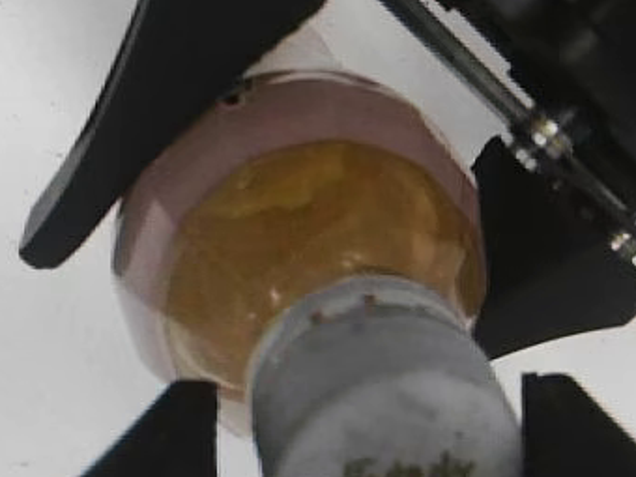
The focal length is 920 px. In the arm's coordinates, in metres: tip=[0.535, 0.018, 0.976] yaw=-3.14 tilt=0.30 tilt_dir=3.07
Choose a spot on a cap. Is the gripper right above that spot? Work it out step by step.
Cap: pixel (375, 453)
Where the gripper would land: (375, 452)
Error right in the image ≈ -0.005 m
Error up in the image ≈ 0.013 m
Image right, in the arm's axes = (cos(yaw), sin(yaw)) = (cos(-3.14), sin(-3.14)) = (-1.000, -0.002)
Image up, in the arm's axes = (-sin(yaw), cos(yaw)) = (0.002, -1.000)
Move = error right × image right + error up × image up = -0.005 × (-1.000, -0.002) + 0.013 × (0.002, -1.000) = (0.005, -0.013) m
Goal = tip + move = (0.535, 0.018) + (0.005, -0.013) = (0.540, 0.005) m
Length of the move = √(0.005² + (-0.013)²) = 0.014 m
Lined up (within 0.02 m)? 0.014 < 0.02, so yes
